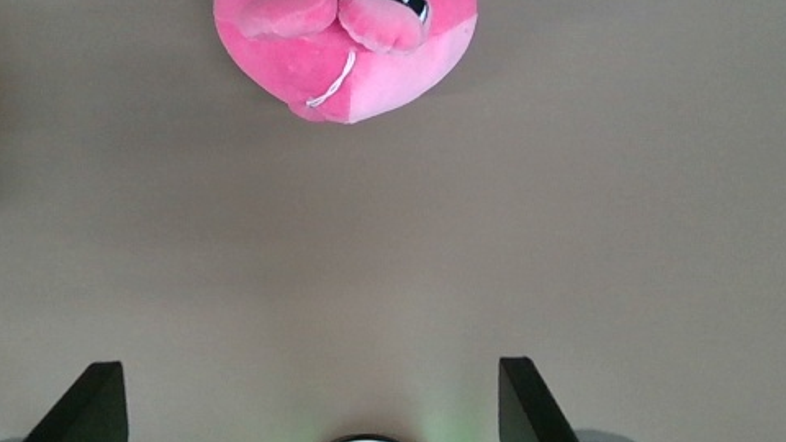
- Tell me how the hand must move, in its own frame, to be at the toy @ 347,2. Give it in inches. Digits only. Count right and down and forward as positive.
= [0.4, -4.5, 8.8]
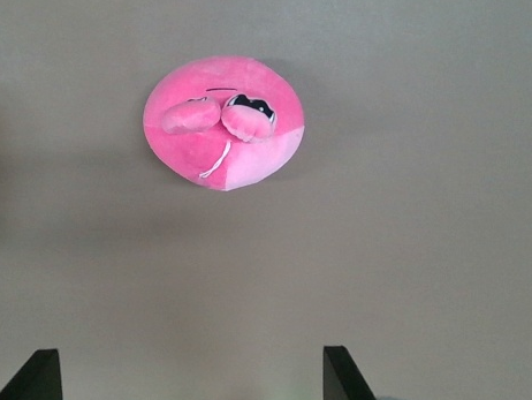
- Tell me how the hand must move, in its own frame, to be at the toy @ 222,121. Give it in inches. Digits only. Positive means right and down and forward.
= [0.6, -3.8, 11.7]
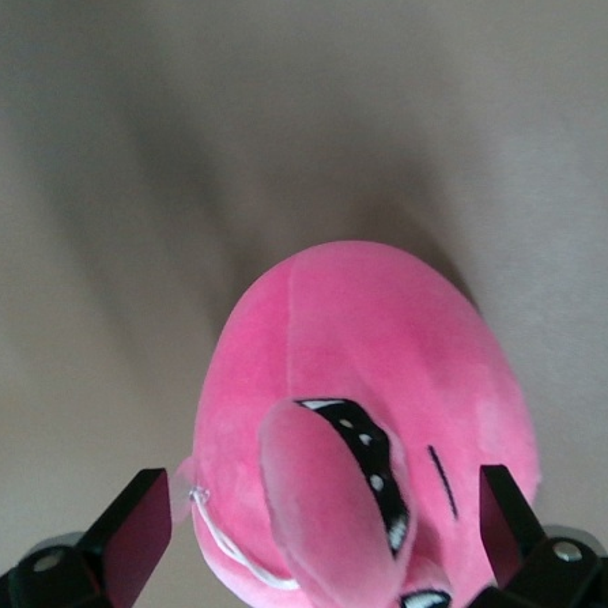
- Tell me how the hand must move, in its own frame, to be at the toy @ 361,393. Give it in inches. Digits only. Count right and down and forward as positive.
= [0.5, -0.8, 0.8]
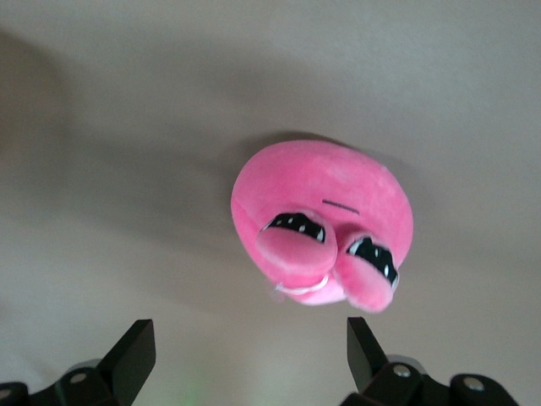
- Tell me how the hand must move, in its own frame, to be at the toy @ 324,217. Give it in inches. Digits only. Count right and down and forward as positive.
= [2.1, -1.4, 4.4]
